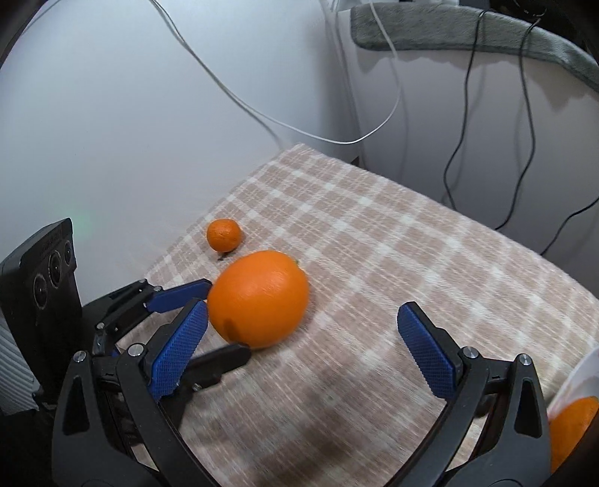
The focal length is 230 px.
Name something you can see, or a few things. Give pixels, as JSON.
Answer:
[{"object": "white bowl", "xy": [577, 381]}]

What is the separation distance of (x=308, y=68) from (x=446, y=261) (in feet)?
1.10

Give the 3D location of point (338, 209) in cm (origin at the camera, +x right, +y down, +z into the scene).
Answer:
(3.8, -2.8, 23.0)

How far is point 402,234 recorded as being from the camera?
18.9cm

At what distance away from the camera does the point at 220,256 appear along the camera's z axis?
0.793ft

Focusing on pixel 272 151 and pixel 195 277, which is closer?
pixel 195 277

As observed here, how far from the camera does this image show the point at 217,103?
24.1cm

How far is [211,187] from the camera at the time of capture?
0.29 meters

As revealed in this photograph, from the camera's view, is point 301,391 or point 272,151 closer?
point 301,391

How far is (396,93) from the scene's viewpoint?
0.31 m

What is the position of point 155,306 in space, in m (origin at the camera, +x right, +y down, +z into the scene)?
(-0.117, 0.056, 0.153)

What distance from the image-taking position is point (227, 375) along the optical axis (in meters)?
0.15

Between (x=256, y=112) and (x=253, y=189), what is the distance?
112 millimetres

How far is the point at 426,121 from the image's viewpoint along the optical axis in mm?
306

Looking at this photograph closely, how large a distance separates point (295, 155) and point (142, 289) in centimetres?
25.0

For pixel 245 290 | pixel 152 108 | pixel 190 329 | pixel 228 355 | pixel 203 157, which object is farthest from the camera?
pixel 203 157

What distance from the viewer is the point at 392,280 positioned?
168 millimetres

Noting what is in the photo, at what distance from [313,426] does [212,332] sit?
117 mm
